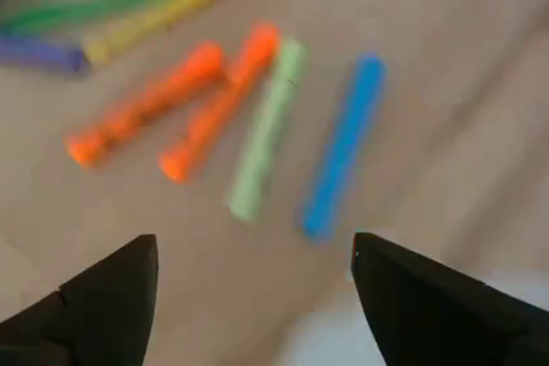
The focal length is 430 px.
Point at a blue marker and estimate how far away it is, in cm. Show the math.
Pixel: (343, 143)
Edge pixels: (312, 238), (376, 57)
Apparent size = √((376 - 312)² + (238 - 57)²) = 192 px
Real size ≈ 12.9 cm
Depth = focal length × real size / apparent size = 430 × 12.9 / 192 = 28.9 cm
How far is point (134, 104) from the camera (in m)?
0.297
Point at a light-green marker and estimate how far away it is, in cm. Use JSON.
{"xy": [267, 129], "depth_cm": 28.7}
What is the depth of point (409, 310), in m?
0.080
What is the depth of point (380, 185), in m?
0.277
